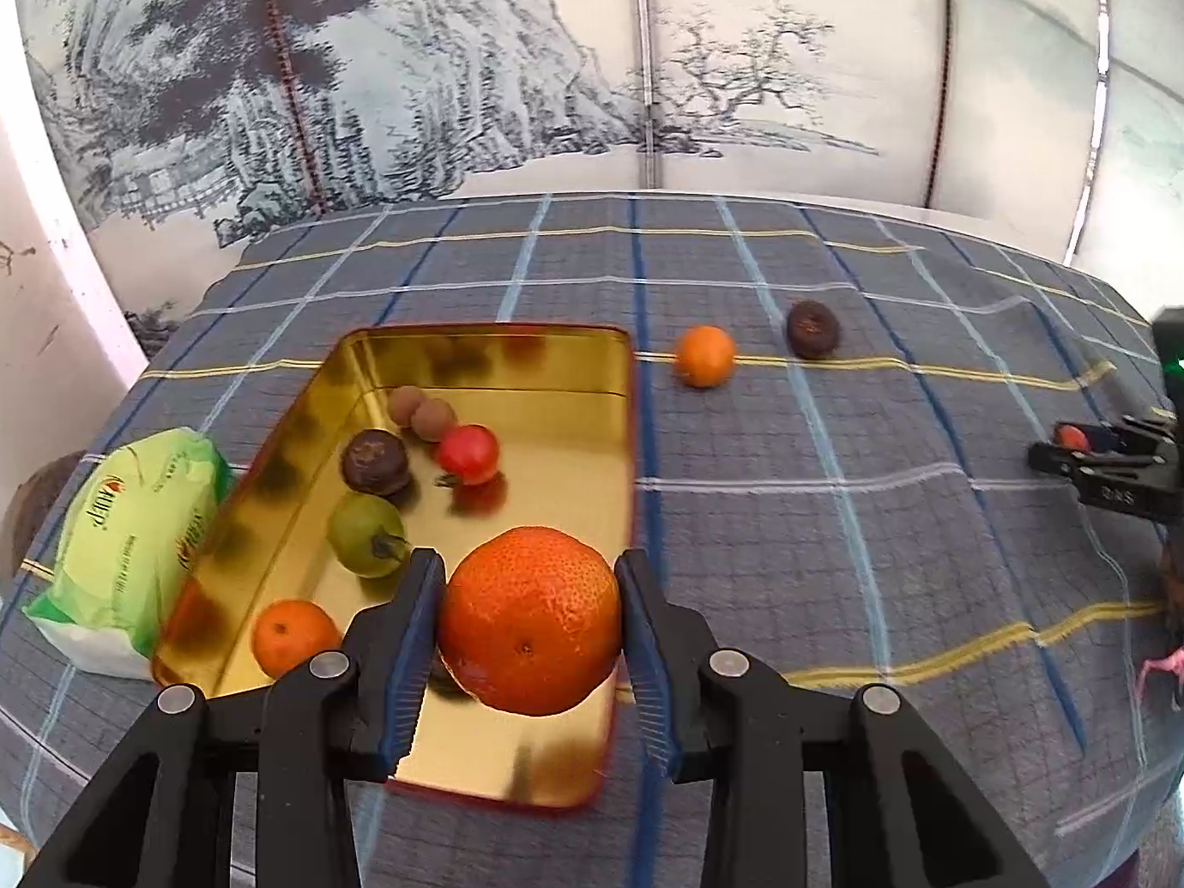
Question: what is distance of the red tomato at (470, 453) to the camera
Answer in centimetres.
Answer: 26 centimetres

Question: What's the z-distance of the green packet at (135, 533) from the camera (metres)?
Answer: 0.20 metres

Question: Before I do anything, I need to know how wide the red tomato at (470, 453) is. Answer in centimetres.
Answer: 3 centimetres

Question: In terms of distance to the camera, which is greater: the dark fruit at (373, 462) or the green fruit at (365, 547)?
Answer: The dark fruit

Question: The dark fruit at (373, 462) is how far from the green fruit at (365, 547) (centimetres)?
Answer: 6 centimetres

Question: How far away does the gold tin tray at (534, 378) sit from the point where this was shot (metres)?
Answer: 0.31 metres

